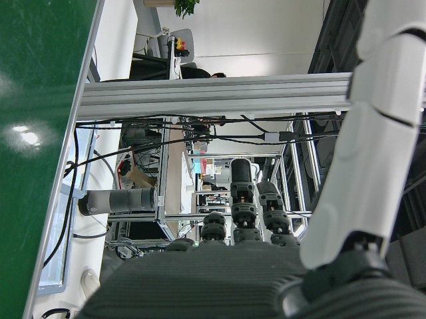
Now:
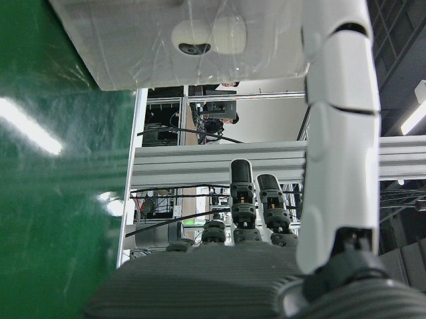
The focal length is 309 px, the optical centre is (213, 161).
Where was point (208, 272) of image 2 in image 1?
on the gripper
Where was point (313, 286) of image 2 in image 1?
on the gripper
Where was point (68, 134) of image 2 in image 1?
out of view
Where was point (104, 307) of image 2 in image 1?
on the gripper
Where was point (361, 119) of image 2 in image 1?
moved
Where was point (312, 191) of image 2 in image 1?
on the gripper
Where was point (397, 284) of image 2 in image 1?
on the gripper
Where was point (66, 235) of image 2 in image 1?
[11, 57]
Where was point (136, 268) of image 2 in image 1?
on the gripper
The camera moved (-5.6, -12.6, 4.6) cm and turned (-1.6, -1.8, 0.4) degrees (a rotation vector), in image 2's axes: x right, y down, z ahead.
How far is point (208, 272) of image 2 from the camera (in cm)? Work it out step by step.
In image 1: it moves with the camera, so can't triangulate
Estimated depth ≈ 10.0 cm
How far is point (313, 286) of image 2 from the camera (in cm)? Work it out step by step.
In image 1: it moves with the camera, so can't triangulate
Estimated depth ≈ 8.4 cm
